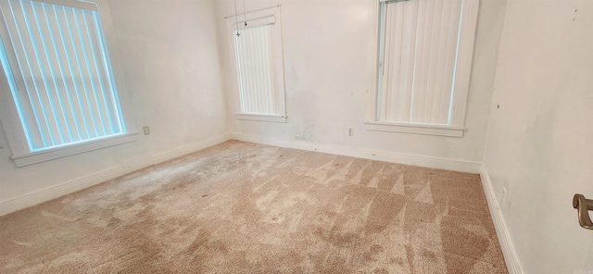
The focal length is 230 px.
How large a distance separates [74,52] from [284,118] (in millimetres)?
2634

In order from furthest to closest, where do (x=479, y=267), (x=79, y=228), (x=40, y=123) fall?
(x=40, y=123)
(x=79, y=228)
(x=479, y=267)

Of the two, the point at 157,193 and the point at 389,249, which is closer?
the point at 389,249

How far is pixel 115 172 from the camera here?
9.66ft

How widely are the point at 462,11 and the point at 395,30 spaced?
2.13 ft

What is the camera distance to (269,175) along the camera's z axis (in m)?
2.83

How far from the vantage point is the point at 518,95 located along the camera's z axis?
1606 mm

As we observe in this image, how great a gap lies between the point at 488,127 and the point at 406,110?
2.70 ft

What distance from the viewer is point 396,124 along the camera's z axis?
2953 mm

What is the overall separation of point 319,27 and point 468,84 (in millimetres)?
1903

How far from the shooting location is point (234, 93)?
4.27m

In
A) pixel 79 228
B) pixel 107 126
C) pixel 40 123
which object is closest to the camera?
pixel 79 228

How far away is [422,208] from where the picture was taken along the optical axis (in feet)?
6.57

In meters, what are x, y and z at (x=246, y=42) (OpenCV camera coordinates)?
(-0.82, -1.57, 3.86)

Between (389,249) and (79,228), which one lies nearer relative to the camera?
(389,249)

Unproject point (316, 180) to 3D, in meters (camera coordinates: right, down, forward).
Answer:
(0.22, 0.49, 2.62)

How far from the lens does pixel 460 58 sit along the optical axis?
2465 mm

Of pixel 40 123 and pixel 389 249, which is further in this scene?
pixel 40 123

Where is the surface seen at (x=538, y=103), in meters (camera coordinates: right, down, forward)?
(1.30, -0.18, 1.25)

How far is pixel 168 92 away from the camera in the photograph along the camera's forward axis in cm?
346

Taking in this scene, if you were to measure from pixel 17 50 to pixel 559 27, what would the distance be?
4019 millimetres

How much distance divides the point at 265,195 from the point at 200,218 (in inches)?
24.6

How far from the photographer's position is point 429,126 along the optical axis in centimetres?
276
